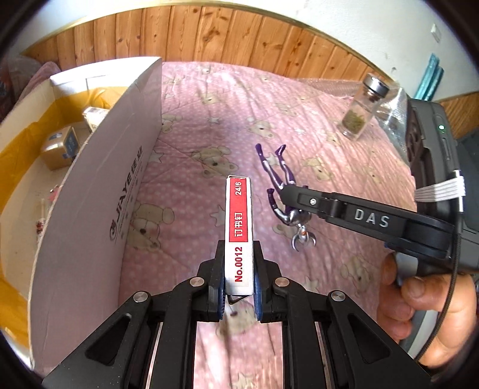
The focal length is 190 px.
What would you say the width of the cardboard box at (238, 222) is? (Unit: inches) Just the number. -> 0.5
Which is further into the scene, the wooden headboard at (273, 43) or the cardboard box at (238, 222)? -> wooden headboard
